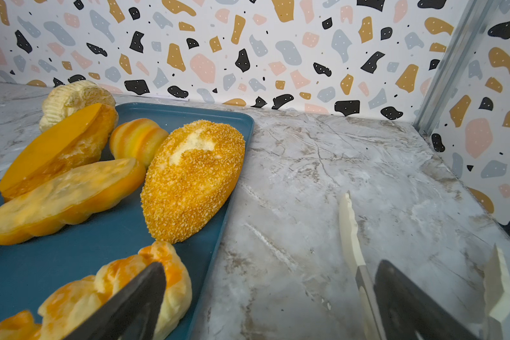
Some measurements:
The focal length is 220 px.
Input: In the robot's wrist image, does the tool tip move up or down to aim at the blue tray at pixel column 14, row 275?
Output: Down
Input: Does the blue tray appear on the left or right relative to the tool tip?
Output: Left
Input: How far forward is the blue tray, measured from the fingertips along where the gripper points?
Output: 5.7cm
